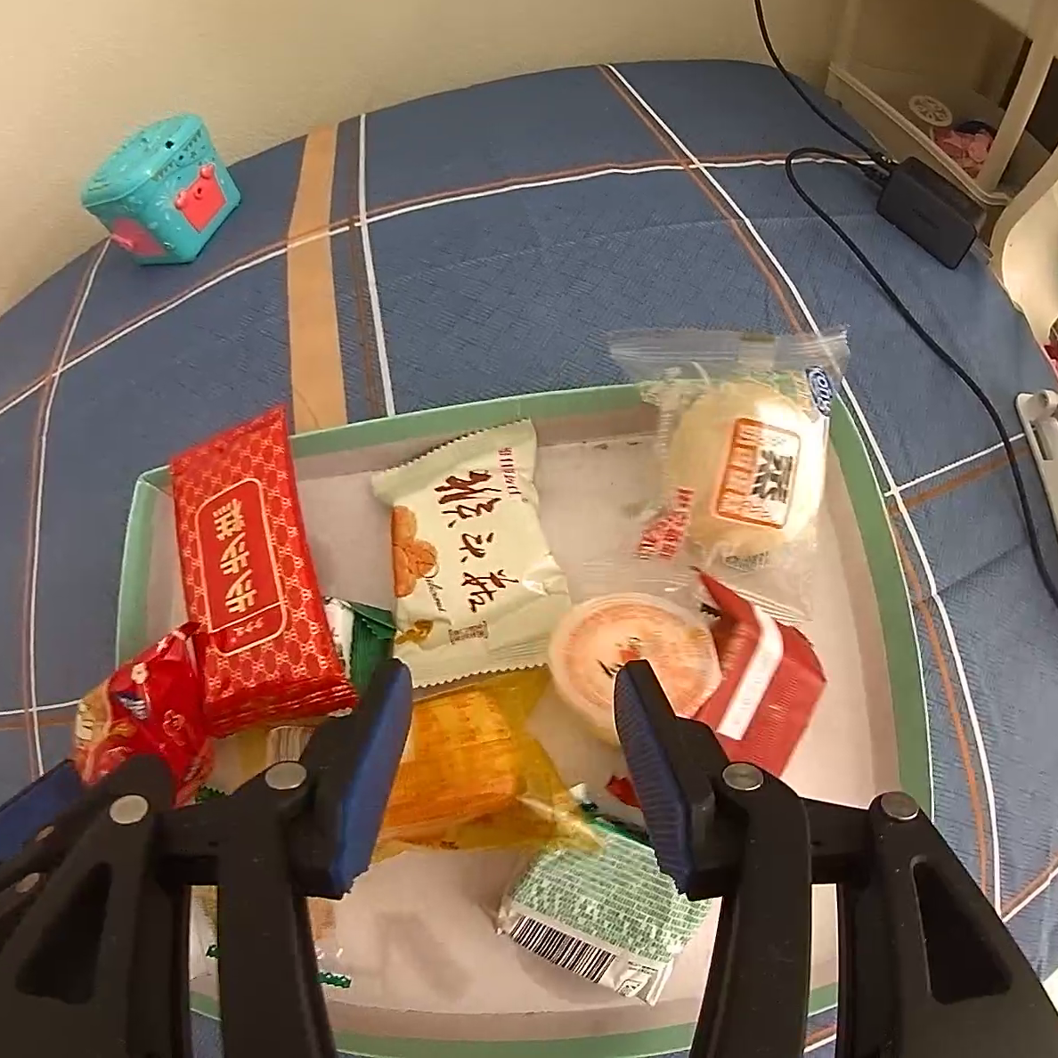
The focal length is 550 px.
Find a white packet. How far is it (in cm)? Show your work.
Position in the image: (472, 542)
Edges: (449, 442), (492, 660)
Size in the image = sqrt((492 - 449)**2 + (660 - 442)**2) = 222 px
True size ~ 7.9 cm
Depth = focal length * true size / size in the image = 550 * 7.9 / 222 = 19.6 cm
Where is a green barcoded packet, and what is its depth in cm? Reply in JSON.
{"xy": [606, 907], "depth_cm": 13.2}
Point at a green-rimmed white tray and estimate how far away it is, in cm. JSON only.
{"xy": [874, 524], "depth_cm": 16.4}
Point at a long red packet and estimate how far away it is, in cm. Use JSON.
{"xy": [258, 560], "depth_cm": 16.8}
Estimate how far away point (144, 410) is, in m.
0.244
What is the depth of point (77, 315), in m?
0.290
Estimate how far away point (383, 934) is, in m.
0.157
